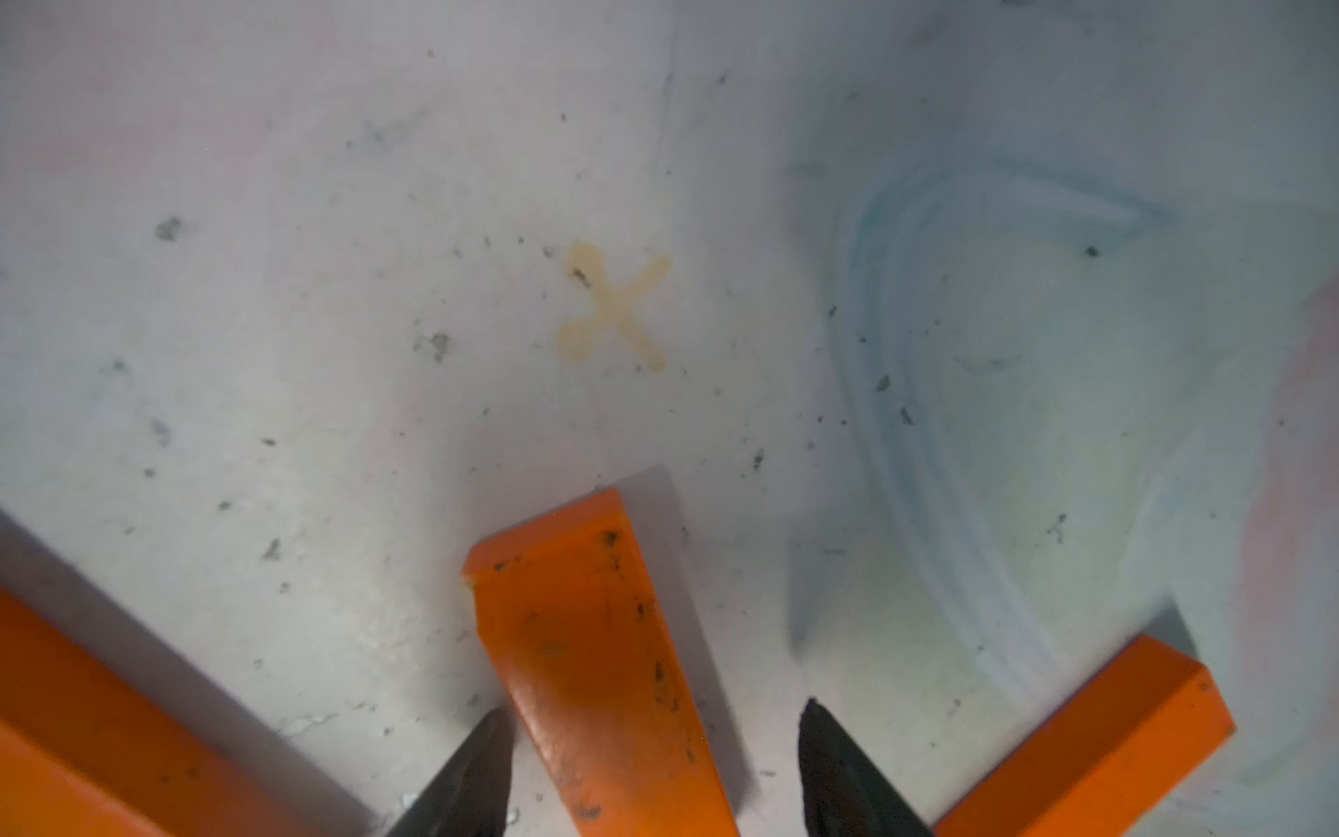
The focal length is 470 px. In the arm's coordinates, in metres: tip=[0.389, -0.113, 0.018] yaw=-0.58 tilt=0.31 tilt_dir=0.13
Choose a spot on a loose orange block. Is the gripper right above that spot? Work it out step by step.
Loose orange block: at (593, 638)
Where the gripper would land: (655, 710)
Gap right in the image: about -0.012 m
Gap up in the image: about 0.024 m
Image right, in the arm's axes = (cos(yaw), sin(yaw)) = (cos(-0.58), sin(-0.58)) = (0.836, -0.548)
Image up, in the arm's axes = (-sin(yaw), cos(yaw)) = (0.548, 0.836)
Move = gap right * image right + gap up * image up = -0.012 * (0.836, -0.548) + 0.024 * (0.548, 0.836) = (0.003, 0.027) m
Target = tip + move = (0.389, -0.113) + (0.003, 0.027) = (0.392, -0.086) m
Length of the move = sqrt(0.003^2 + 0.027^2) = 0.027 m
Lined up (within 0.02 m)? 0.027 >= 0.02, so no
